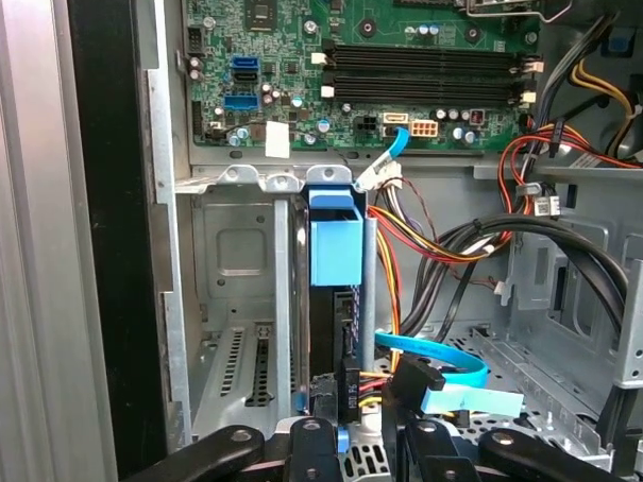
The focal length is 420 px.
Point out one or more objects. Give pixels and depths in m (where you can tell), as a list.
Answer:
- disk [337, 245]: 0.169 m
- blue flat cable [436, 349]

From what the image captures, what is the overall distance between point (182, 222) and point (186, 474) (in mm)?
208

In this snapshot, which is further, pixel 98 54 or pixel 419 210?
pixel 419 210

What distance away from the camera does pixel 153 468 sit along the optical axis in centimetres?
8.9

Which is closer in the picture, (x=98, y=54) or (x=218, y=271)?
(x=98, y=54)

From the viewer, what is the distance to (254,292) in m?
0.33

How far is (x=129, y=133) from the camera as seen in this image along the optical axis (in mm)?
136

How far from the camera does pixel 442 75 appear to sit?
0.969 ft

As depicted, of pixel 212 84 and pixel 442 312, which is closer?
pixel 212 84

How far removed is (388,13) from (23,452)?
0.44 m

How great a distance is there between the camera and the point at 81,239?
1.017ft

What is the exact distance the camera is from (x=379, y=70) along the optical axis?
290mm

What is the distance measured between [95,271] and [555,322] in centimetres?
28.4

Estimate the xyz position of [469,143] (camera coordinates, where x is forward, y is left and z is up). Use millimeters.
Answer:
(307, -109, 71)

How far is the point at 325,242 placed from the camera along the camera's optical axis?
0.552 ft

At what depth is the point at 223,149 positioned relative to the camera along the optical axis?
299 millimetres

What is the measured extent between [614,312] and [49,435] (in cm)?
40.9

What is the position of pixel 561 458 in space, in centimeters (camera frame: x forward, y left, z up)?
(9.4, -5.5, -5.0)
